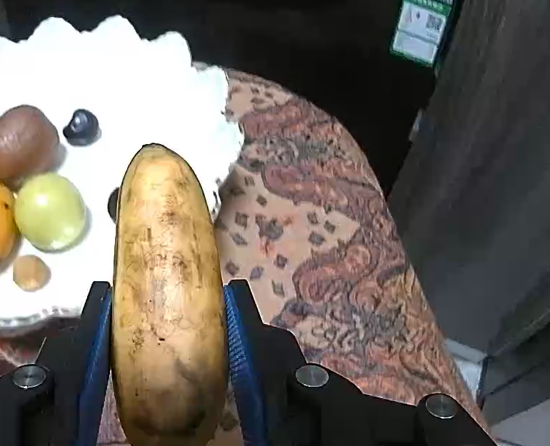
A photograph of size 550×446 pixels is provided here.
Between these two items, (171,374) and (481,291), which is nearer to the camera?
(171,374)

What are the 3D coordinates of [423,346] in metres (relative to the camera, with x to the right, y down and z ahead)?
(0.105, 0.085, 0.286)

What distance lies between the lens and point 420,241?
57.5 cm

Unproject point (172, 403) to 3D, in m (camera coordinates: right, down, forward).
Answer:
(-0.022, 0.042, 0.094)

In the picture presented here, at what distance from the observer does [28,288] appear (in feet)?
0.785

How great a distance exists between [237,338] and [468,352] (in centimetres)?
77.2

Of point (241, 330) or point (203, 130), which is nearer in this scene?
point (241, 330)

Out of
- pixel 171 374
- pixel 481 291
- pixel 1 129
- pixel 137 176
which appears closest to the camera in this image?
pixel 171 374

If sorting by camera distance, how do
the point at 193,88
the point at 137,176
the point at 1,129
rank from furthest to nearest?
the point at 193,88
the point at 1,129
the point at 137,176

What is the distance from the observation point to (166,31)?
46.8 cm

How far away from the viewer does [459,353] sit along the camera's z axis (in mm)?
754

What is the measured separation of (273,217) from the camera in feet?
1.033

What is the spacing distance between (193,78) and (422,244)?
1.305 ft

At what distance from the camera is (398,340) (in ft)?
0.914

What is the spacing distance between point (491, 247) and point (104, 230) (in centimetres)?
47.5

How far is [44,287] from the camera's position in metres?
0.249

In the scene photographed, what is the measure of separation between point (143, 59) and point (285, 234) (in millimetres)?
183

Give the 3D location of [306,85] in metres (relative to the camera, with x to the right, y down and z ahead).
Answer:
(0.037, -0.147, 0.463)

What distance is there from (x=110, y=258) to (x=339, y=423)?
0.233 m

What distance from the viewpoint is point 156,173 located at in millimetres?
121

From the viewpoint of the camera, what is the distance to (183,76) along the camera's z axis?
12.60 inches

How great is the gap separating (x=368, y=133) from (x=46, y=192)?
1.150 ft

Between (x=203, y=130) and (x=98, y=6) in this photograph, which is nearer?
(x=203, y=130)
